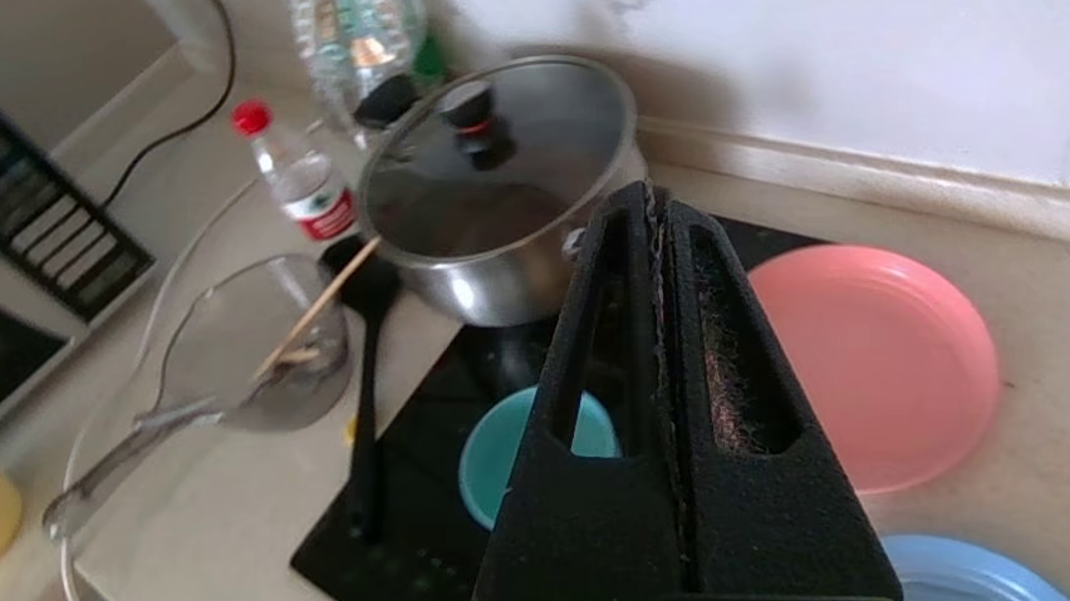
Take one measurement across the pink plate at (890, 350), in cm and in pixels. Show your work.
Real size ≈ 17.8 cm
Endpoints: (839, 246), (949, 468)
Size in pixels = √((949 − 839)² + (468 − 246)²) = 248 px
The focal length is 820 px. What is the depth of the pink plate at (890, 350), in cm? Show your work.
Distance = focal length × real size ÷ size in pixels = 820 × 17.8 ÷ 248 = 58.9 cm
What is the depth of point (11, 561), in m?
0.646
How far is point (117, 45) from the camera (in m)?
1.022
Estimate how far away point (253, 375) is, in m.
0.687
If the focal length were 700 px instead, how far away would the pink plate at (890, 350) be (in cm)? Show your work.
Distance = focal length × real size ÷ size in pixels = 700 × 17.8 ÷ 248 = 50.2 cm
